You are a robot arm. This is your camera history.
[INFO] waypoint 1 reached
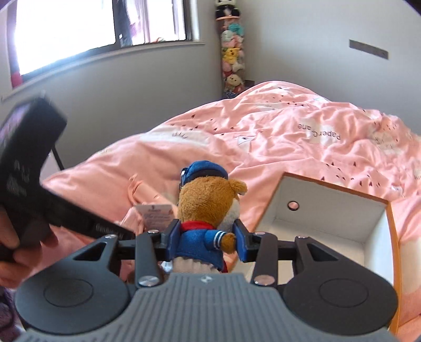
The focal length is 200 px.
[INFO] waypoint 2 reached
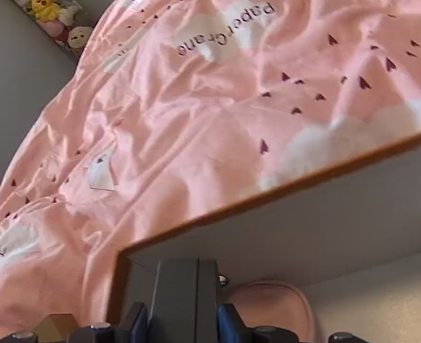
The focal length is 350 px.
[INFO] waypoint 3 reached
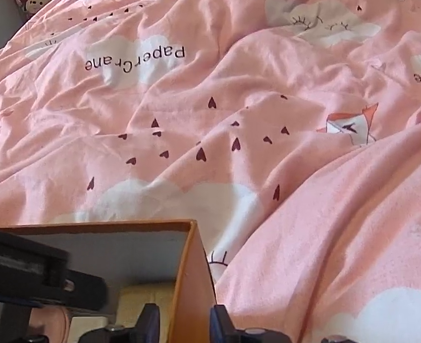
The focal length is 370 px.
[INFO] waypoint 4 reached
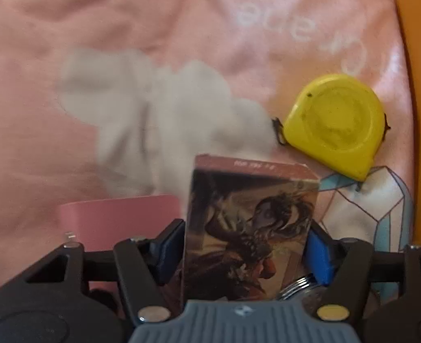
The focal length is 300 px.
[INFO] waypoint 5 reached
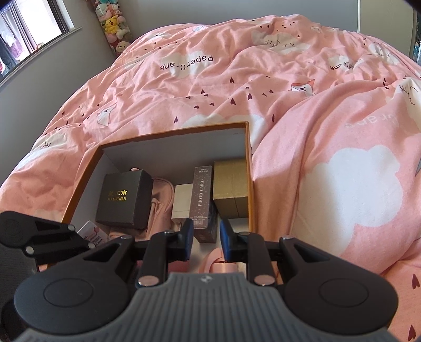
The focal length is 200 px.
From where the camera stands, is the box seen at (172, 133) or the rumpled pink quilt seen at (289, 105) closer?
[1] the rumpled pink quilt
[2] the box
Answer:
[2]
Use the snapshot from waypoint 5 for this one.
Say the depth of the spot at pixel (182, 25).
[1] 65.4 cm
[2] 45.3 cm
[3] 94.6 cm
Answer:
[3]
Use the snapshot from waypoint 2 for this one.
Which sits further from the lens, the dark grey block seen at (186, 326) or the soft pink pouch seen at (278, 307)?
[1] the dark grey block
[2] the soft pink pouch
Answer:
[2]
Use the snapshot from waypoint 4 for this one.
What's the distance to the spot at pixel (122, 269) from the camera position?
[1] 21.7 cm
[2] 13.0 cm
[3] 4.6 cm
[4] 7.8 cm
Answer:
[4]
